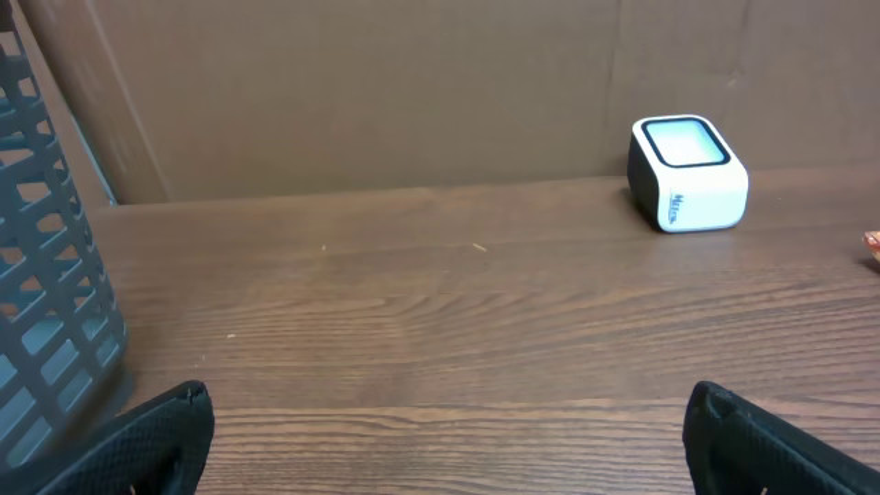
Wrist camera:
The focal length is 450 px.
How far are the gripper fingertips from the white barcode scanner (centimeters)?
Something like 44.3 cm.

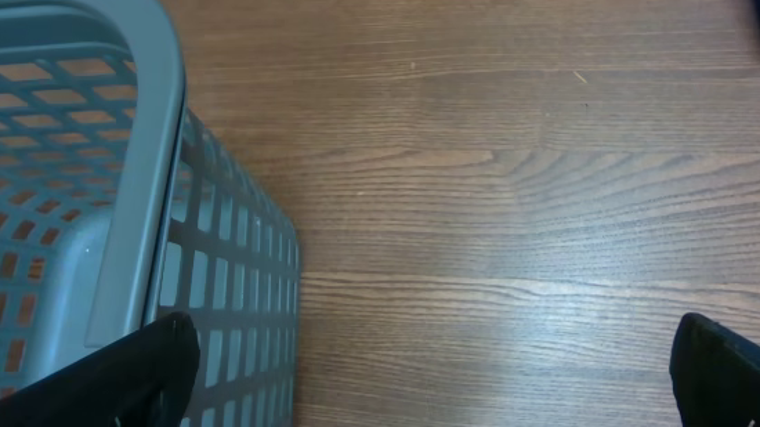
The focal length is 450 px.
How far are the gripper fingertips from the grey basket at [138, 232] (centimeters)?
Something like 11.1 cm.

